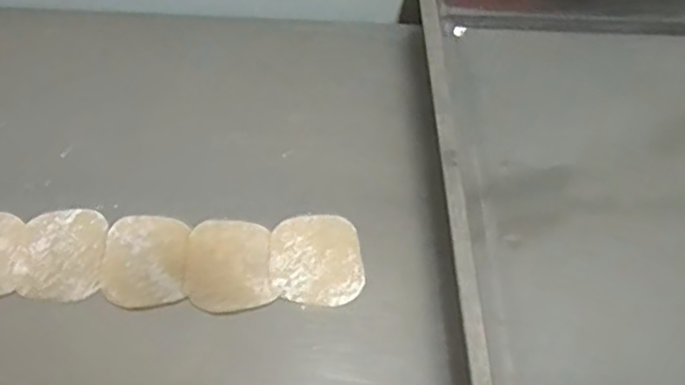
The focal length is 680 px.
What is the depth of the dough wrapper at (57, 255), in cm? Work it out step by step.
Endpoints: (63, 210), (63, 302)
True span ≈ 7.6 cm
Span in pixels = 302 − 210 = 92 px
Depth = focal length × true span ÷ span in pixels = 680 × 7.6 ÷ 92 = 56.2 cm
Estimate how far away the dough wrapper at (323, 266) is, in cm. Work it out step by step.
Endpoints: (269, 264), (363, 264)
True span ≈ 7.9 cm
Span in pixels = 363 − 269 = 94 px
Depth = focal length × true span ÷ span in pixels = 680 × 7.9 ÷ 94 = 57.1 cm
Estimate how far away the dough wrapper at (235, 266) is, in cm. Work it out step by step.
Endpoints: (185, 293), (276, 293)
True span ≈ 7.6 cm
Span in pixels = 276 − 185 = 91 px
Depth = focal length × true span ÷ span in pixels = 680 × 7.6 ÷ 91 = 56.8 cm
